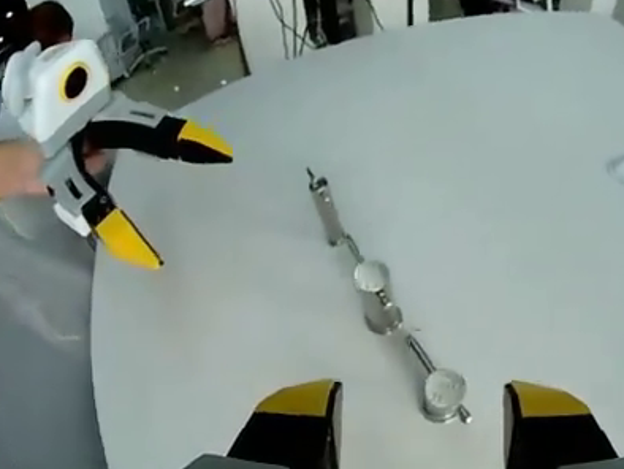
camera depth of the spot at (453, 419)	17.0 cm
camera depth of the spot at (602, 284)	18.1 cm
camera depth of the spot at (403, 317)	22.0 cm
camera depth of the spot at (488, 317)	20.0 cm
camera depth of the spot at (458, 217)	25.3 cm
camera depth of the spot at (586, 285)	18.6 cm
